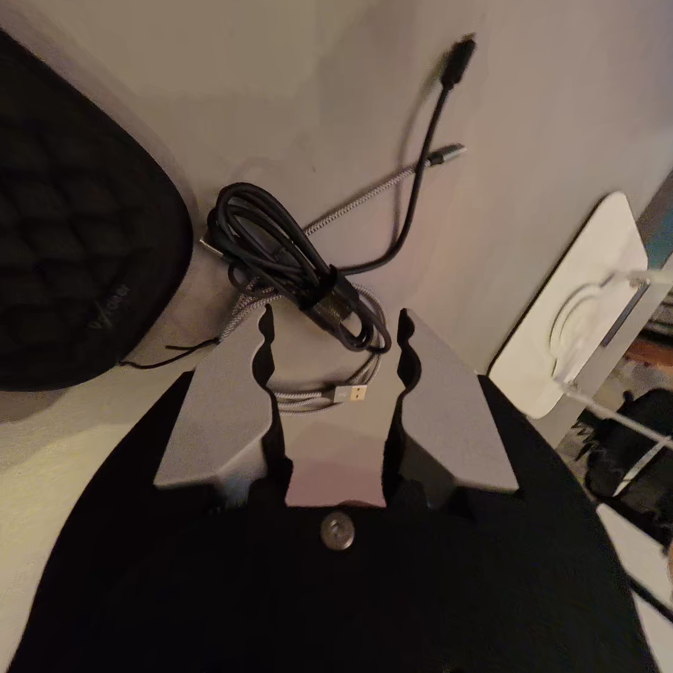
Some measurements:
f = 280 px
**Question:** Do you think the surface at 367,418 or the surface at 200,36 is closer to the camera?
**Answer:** It looks like the surface at 200,36 is nearer.

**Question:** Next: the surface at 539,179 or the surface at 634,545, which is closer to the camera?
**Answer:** The surface at 539,179 is closer to the camera.

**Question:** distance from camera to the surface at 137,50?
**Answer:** The surface at 137,50 sits about 0.116 meters away.

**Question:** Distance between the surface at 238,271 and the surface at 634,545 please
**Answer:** Estimated: 4.489 meters.

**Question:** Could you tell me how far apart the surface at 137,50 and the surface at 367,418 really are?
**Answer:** That's roughly 0.253 meters.

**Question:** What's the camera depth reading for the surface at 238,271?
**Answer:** 0.159 meters, roughly.

